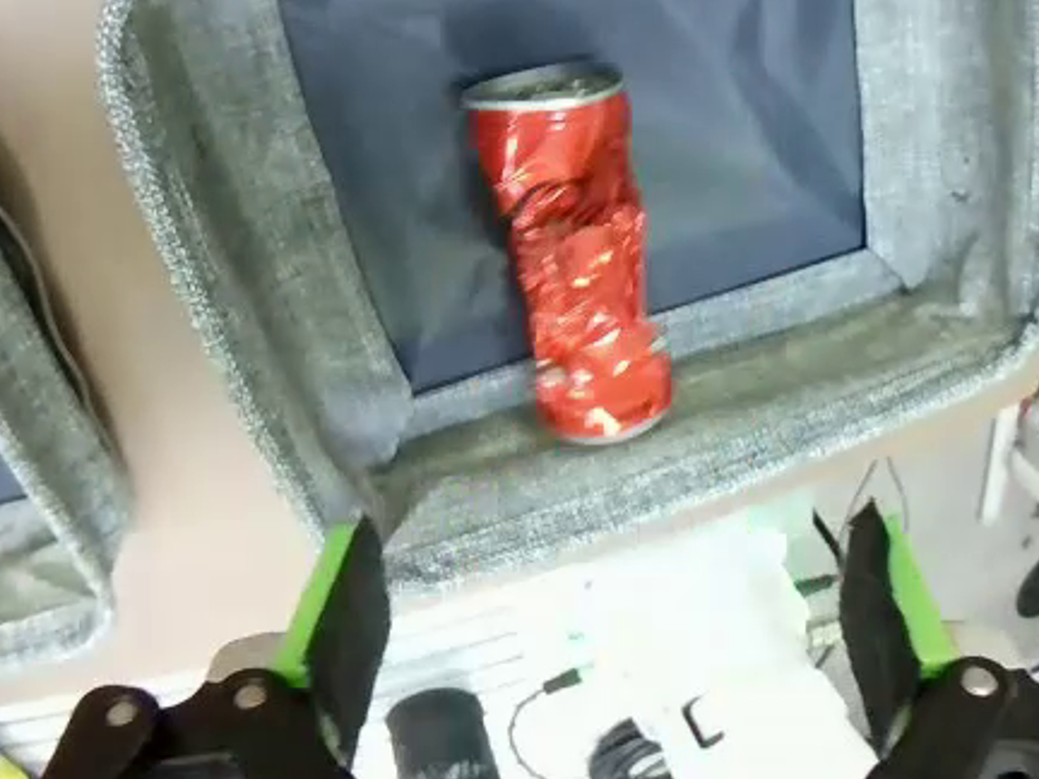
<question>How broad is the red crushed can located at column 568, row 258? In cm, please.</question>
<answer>~4.2 centimetres.</answer>
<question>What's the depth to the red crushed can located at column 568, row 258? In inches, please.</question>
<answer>~10.7 inches.</answer>
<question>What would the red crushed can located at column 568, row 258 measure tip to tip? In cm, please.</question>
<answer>~12.8 centimetres.</answer>
